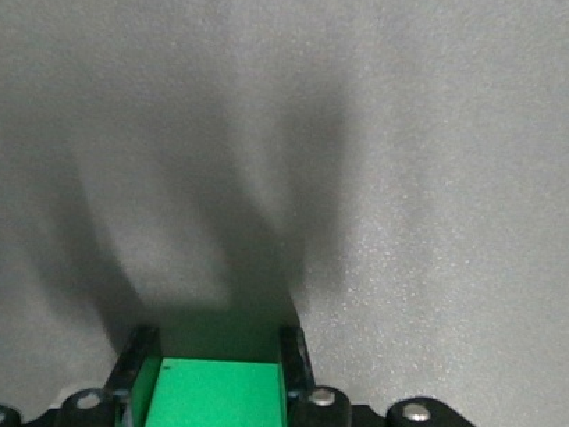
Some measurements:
<question>Quick one: the green cube @ (207,420) nearer the lens than point (480,327)?</question>
<answer>Yes.</answer>
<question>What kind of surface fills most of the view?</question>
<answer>A plain grey surface</answer>
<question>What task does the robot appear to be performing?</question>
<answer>Gripping a green block</answer>
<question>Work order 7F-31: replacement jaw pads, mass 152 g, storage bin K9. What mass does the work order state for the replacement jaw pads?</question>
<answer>152 g</answer>
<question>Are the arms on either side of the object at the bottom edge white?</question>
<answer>No, the arms on either side of the object are black.</answer>
